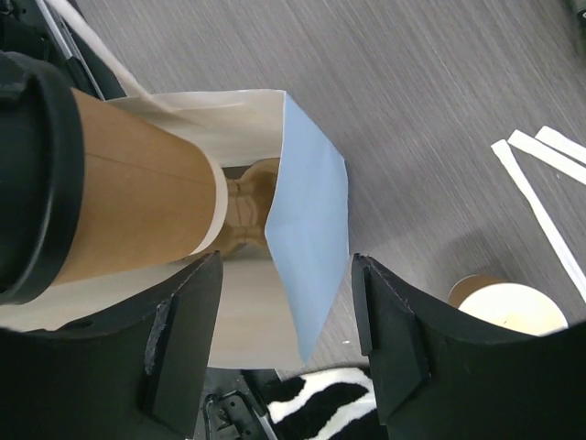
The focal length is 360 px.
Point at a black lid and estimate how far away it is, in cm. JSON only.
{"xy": [41, 137], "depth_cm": 10.6}
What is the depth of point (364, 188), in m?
0.40
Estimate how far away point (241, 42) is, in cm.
41.4
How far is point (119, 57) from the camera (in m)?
0.45
